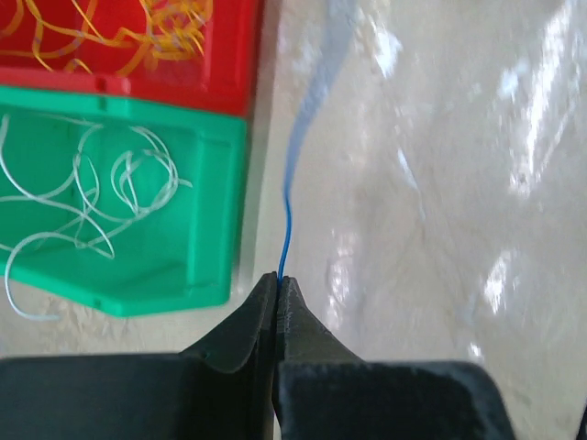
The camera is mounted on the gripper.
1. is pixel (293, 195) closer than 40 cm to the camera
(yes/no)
Yes
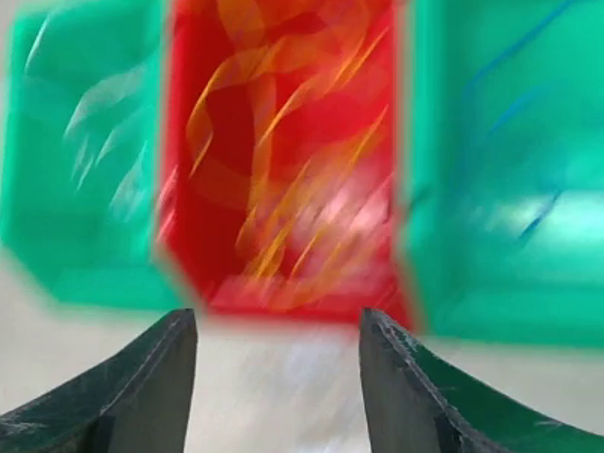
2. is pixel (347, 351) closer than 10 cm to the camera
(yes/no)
No
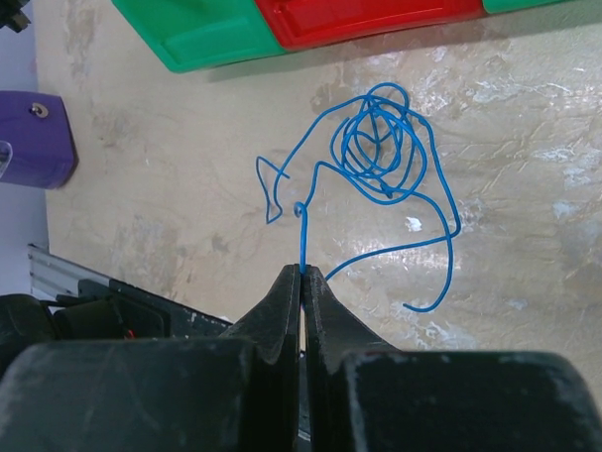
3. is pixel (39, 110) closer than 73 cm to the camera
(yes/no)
Yes
